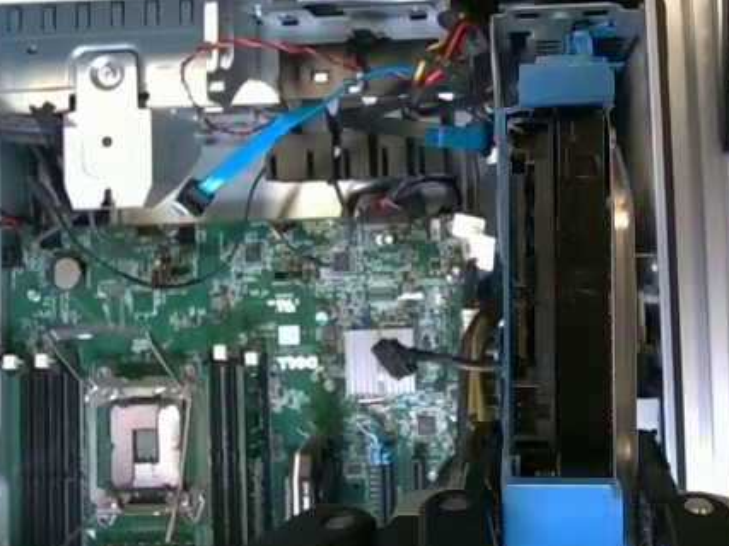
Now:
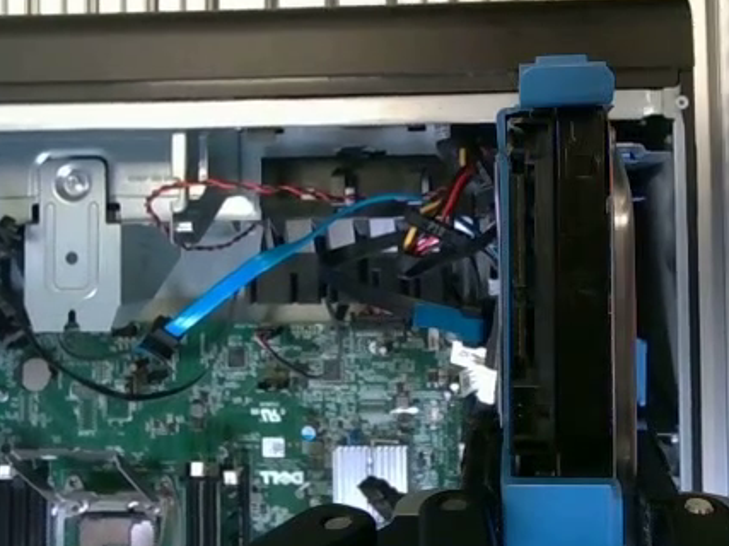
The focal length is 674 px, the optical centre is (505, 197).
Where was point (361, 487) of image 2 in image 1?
[373, 351]
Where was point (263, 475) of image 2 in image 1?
[280, 361]
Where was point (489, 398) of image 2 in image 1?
[488, 265]
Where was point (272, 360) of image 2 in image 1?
[286, 254]
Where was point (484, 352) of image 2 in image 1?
[482, 224]
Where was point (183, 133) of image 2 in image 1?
[215, 2]
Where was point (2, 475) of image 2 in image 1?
[39, 363]
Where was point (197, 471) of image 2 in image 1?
[219, 355]
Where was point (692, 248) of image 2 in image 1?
[663, 85]
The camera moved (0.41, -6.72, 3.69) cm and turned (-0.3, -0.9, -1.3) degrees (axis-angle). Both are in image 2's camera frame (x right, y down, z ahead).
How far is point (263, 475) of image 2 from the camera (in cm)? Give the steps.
In image 1: (280, 361)
Lens distortion: small
With the camera's turn undone = (280, 361) rotated by (0.3, 0.9, 1.3) degrees = (288, 351)
Parallax in y = 351 - 475 = -124 px
Pixels from centre = 351 - 197 = 154 px
Depth = (focal length * move down - pixels from centre * move ahead) / parallax = (674 * (-6.72) - 154 * 3.69) / (-124) = (-4529.28 - 568.26) / (-124) = -5097.54 / (-124) = 41.1 cm
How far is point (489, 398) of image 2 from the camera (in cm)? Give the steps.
In image 1: (488, 265)
Lens distortion: small
With the camera's turn undone = (488, 265) rotated by (0.3, 0.9, 1.3) degrees = (497, 261)
Parallax in y = 261 - 398 = -137 px
Pixels from centre = 261 - 197 = 64 px
Depth = (focal length * move down - pixels from centre * move ahead) / parallax = (674 * (-6.72) - 64 * 3.69) / (-137) = (-4529.28 - 236.16) / (-137) = -4765.44 / (-137) = 34.8 cm
